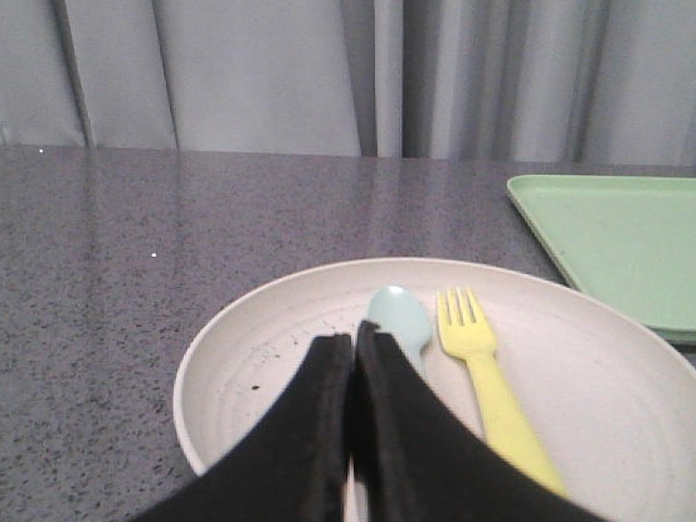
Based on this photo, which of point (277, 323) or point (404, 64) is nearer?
point (277, 323)

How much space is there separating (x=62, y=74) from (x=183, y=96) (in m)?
0.123

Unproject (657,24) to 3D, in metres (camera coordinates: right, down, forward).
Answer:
(0.304, -0.233, 0.599)

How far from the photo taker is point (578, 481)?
0.226 meters

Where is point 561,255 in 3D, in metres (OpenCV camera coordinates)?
(0.142, -0.003, 0.409)

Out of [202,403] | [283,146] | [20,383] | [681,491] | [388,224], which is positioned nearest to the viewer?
[681,491]

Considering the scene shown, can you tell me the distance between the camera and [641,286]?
370 millimetres

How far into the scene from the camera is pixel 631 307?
347 millimetres

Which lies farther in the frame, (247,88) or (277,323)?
(247,88)

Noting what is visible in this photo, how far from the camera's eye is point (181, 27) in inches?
23.86

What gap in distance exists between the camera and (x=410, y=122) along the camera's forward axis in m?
0.655

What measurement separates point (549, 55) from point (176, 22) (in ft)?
1.224

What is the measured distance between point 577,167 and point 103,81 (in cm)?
49.1

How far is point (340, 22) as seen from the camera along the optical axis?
597mm

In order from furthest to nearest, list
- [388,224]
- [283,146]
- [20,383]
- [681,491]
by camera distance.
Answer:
[283,146]
[388,224]
[20,383]
[681,491]

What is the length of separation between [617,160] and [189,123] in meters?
0.461

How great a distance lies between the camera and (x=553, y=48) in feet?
2.001

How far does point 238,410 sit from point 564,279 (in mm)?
225

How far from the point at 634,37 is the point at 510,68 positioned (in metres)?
0.123

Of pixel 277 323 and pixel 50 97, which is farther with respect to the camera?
pixel 50 97

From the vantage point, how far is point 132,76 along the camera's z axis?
0.621 meters

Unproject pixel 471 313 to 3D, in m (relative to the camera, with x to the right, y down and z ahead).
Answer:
(0.063, 0.027, 0.316)

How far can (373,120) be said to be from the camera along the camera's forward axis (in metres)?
0.649
